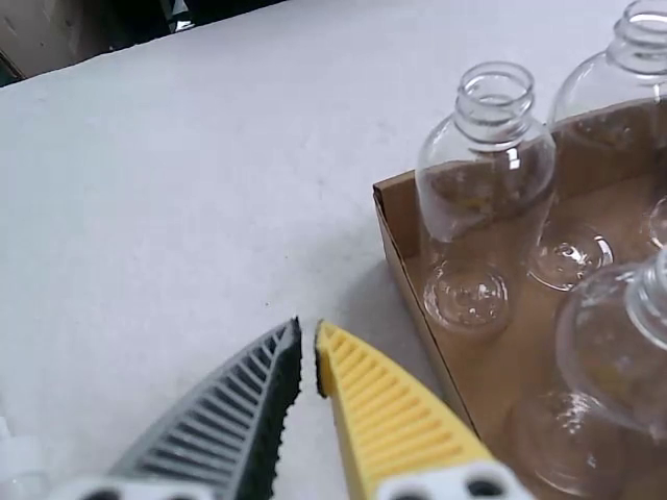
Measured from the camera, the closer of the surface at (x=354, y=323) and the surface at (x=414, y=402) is the surface at (x=414, y=402).
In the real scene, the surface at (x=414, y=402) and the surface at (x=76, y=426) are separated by 19.2 cm, point to point.
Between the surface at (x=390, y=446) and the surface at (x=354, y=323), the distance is 13.2 cm.
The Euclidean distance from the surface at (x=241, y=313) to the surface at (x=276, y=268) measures 3.0 cm.
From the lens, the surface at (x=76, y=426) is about 22.4 cm away.
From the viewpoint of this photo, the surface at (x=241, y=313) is 24.3 cm away.
